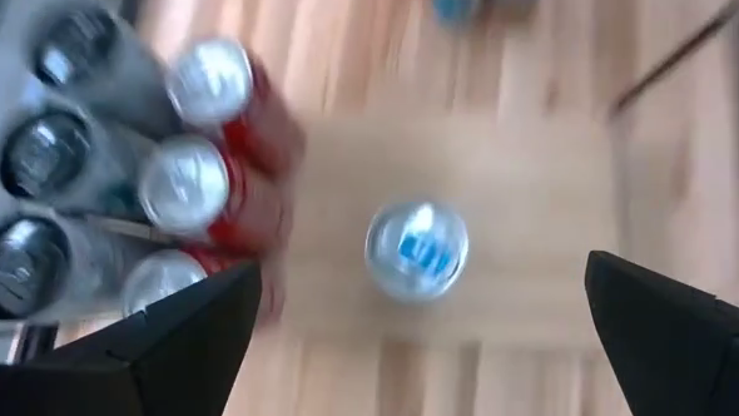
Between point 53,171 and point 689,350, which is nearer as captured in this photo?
point 689,350

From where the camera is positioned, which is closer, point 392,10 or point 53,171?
point 53,171

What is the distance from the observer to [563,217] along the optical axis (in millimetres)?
335

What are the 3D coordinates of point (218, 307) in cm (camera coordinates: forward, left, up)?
(8.2, 3.1, -2.0)

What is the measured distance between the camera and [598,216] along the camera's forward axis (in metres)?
0.332

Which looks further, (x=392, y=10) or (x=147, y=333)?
(x=392, y=10)

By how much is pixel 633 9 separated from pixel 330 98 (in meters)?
0.325

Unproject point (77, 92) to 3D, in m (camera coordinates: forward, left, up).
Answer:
(0.222, 0.161, 0.064)

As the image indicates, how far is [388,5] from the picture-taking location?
0.438m

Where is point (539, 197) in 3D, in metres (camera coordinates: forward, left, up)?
(0.341, -0.143, 0.009)

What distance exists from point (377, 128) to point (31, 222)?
253mm

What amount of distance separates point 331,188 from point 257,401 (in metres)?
0.206

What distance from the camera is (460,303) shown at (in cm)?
32.9

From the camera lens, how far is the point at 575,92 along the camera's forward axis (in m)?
0.400

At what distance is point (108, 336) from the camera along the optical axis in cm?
6.5

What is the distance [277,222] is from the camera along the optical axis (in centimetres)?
30.9

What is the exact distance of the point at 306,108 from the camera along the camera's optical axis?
423mm

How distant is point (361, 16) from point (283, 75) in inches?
4.18

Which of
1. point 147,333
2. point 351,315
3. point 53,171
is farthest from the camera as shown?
point 351,315

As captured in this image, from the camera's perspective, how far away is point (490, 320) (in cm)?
32.4

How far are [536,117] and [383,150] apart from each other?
138 mm

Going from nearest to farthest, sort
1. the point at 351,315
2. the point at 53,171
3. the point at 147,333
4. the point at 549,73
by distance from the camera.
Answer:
the point at 147,333 < the point at 53,171 < the point at 351,315 < the point at 549,73

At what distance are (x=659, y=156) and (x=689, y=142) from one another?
0.105ft
